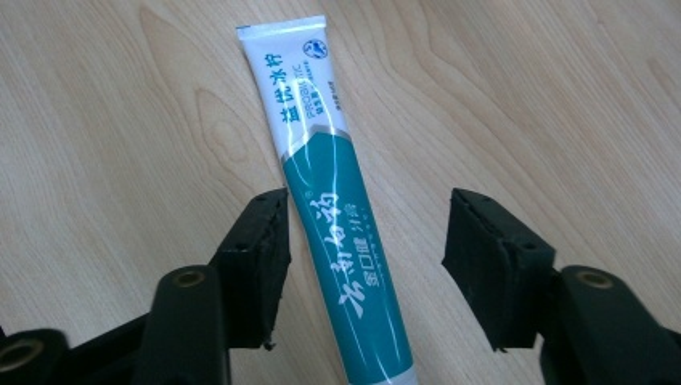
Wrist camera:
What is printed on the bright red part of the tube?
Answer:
The tube has no red part; it's teal and white.
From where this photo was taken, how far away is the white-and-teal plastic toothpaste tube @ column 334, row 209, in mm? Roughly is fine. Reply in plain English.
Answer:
152 millimetres.
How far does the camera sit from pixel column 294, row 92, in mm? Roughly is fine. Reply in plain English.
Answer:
Estimated at 166 millimetres.
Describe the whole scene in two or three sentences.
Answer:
A teal and white tube printed with Chinese characters rests on a light wood-grain surface. Two black gripper jaws reach in from the lower left and lower right, open on either side of the tube. Nothing else is on the surface in view.
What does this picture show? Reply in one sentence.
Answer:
A white and teal tube with Chinese writing lies on a wood-grain surface between two black gripper jaws.
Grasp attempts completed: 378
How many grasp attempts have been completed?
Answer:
378 grasp attempts have been completed.
